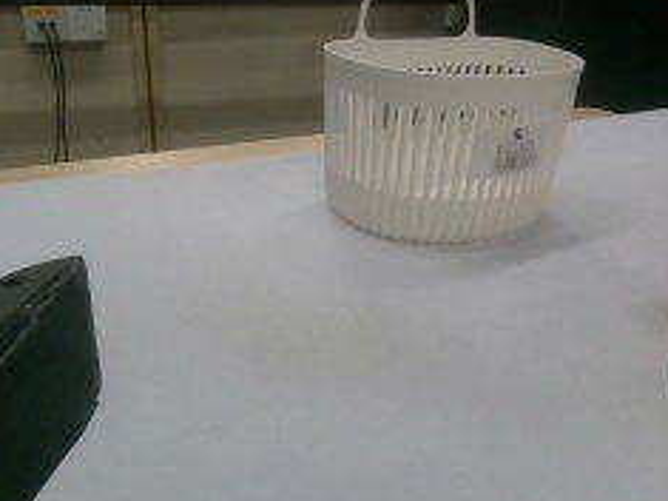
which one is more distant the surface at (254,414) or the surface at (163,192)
surface at (163,192)
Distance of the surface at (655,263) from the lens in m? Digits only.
0.358
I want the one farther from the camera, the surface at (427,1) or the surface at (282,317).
surface at (427,1)
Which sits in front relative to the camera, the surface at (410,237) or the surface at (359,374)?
surface at (359,374)
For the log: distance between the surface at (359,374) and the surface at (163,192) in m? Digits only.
0.216
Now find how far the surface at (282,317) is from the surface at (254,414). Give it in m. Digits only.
0.064
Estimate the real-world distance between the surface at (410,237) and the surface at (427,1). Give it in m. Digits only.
1.451
